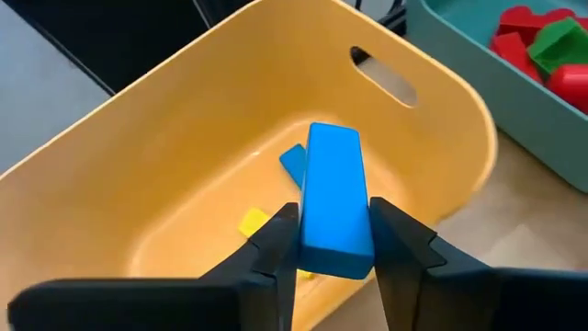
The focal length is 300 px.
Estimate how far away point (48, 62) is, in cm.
182.7
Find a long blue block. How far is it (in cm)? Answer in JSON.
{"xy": [335, 243], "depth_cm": 8.8}
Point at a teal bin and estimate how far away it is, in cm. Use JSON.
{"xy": [531, 110], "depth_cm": 20.2}
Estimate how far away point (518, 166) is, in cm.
23.7
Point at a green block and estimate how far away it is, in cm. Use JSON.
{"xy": [558, 49], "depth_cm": 22.3}
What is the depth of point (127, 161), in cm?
22.3
